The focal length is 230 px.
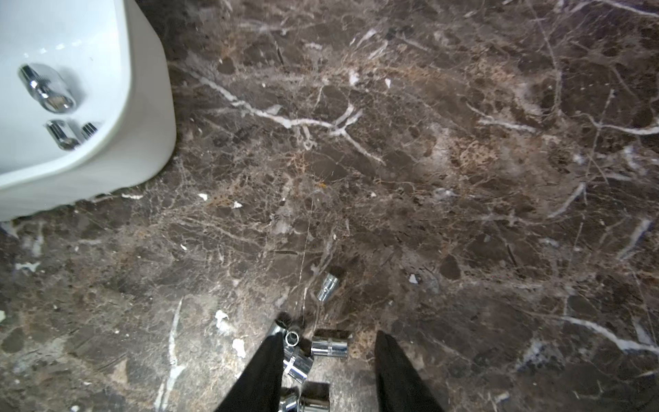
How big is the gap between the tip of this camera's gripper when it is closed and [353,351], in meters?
0.091

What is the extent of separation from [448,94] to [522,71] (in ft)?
0.237

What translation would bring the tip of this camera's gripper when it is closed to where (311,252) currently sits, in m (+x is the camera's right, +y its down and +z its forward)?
(-0.012, -0.020, 0.087)

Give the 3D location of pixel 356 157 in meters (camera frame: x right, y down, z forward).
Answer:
(0.026, -0.041, 0.195)

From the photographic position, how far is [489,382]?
0.546ft

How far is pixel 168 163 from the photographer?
0.639 ft

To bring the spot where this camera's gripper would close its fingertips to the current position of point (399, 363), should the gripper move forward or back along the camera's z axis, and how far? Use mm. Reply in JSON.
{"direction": "back", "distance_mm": 21}

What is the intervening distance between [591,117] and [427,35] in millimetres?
157

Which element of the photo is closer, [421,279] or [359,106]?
[421,279]

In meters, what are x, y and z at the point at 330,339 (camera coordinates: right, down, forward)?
(0.003, 0.086, 0.167)

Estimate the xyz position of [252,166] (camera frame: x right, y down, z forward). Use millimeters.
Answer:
(-62, -35, 194)

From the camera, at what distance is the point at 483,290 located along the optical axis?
0.177m

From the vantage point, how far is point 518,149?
0.644 feet

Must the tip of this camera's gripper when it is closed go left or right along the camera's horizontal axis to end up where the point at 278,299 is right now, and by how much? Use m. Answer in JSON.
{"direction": "left", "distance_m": 0.037}

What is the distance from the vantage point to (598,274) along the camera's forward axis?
0.179m

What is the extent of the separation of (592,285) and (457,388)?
0.129 metres

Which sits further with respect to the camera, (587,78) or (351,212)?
(587,78)

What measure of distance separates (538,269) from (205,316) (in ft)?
0.847

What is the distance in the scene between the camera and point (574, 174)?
0.193 m

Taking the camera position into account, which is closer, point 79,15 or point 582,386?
point 582,386

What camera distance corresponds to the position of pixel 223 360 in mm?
170

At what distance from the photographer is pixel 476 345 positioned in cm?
17.1

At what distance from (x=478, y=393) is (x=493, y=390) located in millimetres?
11

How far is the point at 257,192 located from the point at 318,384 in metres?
0.142

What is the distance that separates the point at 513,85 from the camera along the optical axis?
8.13 inches
